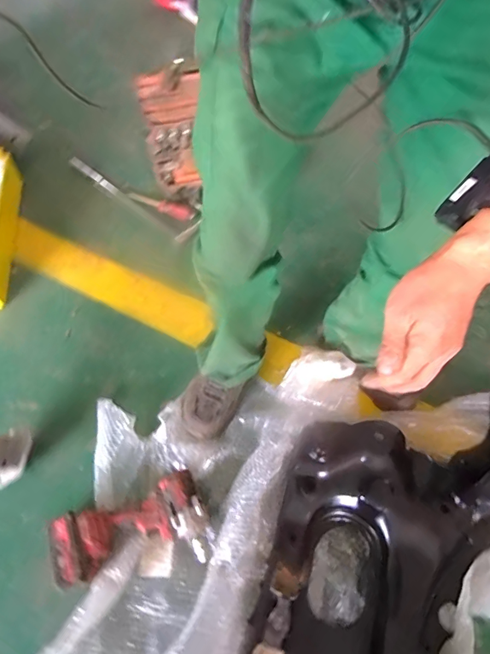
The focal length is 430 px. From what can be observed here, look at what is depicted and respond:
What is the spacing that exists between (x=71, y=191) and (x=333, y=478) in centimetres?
104.8

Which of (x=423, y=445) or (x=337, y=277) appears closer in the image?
(x=423, y=445)

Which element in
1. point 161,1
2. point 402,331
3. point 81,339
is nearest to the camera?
point 402,331

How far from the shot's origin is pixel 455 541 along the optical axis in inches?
30.20

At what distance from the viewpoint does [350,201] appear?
1.201 m

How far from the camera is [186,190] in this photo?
1182 mm

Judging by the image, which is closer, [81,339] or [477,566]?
[477,566]

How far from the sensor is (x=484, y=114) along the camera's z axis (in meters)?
0.476

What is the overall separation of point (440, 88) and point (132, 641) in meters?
0.915

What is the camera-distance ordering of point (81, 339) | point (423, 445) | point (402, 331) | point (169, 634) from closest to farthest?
point (402, 331) → point (169, 634) → point (423, 445) → point (81, 339)

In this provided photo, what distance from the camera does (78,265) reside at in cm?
107.3

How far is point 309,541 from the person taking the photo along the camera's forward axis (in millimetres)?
759

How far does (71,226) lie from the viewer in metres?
1.173

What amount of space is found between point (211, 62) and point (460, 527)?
2.742ft

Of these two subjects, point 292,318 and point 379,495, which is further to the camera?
point 292,318

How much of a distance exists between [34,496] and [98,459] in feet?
0.455

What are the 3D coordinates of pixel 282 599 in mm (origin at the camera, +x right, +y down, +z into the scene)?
(58, 421, 666)

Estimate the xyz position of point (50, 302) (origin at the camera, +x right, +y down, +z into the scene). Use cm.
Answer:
(-47.2, -5.9, 104.3)

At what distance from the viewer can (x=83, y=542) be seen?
2.389ft

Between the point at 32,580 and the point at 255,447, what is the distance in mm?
470

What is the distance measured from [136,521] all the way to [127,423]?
192mm

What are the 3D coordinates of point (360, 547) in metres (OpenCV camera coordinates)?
(0.207, 0.395, 0.772)

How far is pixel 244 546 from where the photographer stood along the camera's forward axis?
760 mm
